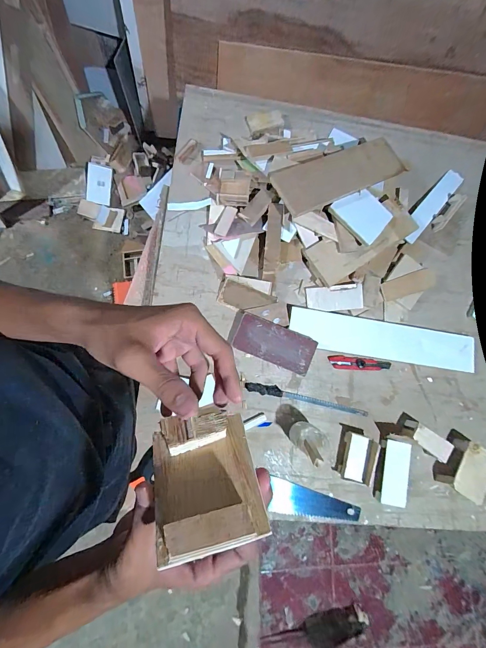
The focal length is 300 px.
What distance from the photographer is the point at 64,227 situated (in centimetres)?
147.1

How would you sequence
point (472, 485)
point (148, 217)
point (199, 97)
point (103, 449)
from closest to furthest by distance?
point (103, 449), point (472, 485), point (199, 97), point (148, 217)

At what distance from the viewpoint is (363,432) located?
73.3cm

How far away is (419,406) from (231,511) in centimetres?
75.5

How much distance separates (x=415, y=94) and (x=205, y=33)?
0.867 metres

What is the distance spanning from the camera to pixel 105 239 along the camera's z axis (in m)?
1.488

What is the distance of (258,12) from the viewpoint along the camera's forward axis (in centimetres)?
94.8

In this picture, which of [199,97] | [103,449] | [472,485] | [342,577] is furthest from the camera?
[342,577]

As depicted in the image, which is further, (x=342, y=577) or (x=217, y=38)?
(x=342, y=577)

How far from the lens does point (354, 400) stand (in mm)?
756

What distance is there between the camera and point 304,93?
1.221m

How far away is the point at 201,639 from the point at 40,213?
199.2 cm

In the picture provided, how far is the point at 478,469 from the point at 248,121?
1.051 metres

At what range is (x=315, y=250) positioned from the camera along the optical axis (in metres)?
0.761

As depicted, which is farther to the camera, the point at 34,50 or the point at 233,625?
the point at 233,625

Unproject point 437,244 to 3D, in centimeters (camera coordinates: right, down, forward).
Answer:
(54.7, -22.3, 83.9)

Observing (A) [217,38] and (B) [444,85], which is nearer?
(A) [217,38]

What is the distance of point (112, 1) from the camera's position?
3.693 ft

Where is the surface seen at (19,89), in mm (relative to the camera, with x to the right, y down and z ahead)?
(-906, -950, 1208)

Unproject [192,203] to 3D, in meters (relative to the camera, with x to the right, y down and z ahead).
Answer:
(-0.133, -0.317, 0.788)

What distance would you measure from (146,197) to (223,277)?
2.996 feet

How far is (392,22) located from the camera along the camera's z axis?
1029mm

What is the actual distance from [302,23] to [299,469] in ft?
4.587
